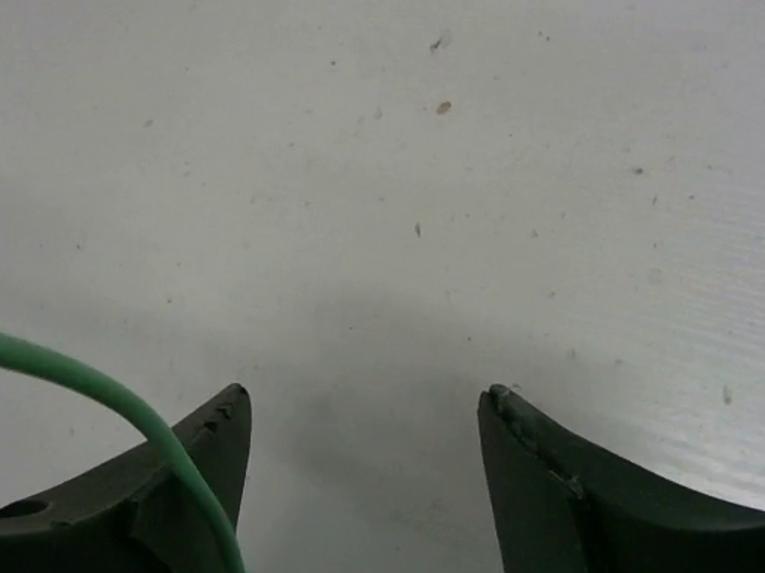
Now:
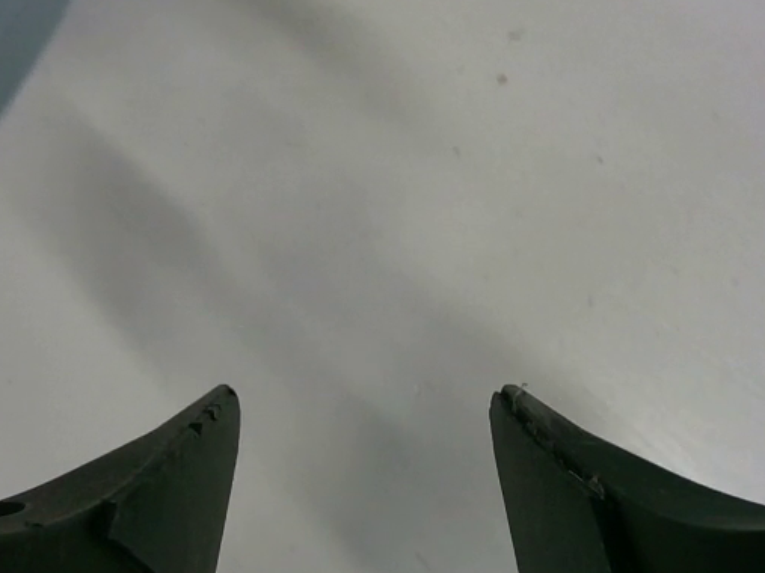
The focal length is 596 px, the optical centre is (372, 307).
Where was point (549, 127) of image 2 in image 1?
[542, 149]
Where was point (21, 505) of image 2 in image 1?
on the gripper
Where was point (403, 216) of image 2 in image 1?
[374, 349]
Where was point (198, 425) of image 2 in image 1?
on the gripper
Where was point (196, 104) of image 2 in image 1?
[27, 279]
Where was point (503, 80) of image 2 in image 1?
[447, 107]
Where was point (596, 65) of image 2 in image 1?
[572, 44]
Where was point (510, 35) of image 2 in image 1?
[433, 45]
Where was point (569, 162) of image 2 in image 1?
[593, 188]
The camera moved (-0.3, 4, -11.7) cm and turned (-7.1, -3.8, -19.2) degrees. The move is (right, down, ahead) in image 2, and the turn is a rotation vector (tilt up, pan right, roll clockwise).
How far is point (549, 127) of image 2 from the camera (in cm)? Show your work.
Match in image 1: (542, 149)
Lens distortion: small
Without the rotation = (542, 149) rotated by (7.1, 3.8, 19.2) degrees = (650, 140)
Parallax in x = 650 - 549 = 101 px
Pixels from centre = 650 - 372 = 278 px
Depth = (focal length * move right - pixels from centre * move ahead) / parallax = (596 * (-0.3) - 278 * (-11.7)) / 101 = (-178.8 - (-3252.6)) / 101 = 3073.8 / 101 = 30.4 cm
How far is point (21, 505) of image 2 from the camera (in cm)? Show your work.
Match in image 1: it moves with the camera, so can't triangulate
Estimated depth ~ 7.7 cm
